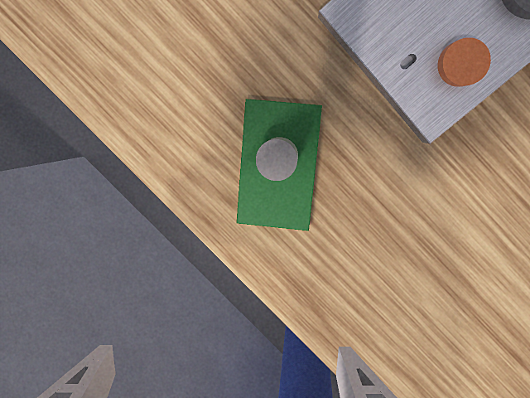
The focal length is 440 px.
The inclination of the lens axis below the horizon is 78 degrees.
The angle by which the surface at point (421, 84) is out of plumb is 90 degrees.
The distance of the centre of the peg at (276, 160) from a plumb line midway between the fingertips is 6.7 centimetres.
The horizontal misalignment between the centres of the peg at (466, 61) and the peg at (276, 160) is 10.1 centimetres.
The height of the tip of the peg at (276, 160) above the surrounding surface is 2.4 centimetres.
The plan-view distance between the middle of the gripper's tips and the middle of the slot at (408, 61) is 13.8 centimetres.
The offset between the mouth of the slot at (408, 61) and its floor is 0.8 centimetres.
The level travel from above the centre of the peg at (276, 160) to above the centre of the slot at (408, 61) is 8.0 centimetres.
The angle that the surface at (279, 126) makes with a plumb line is 90 degrees.
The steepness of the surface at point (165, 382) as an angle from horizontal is 90 degrees.
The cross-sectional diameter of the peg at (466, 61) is 2.2 centimetres.
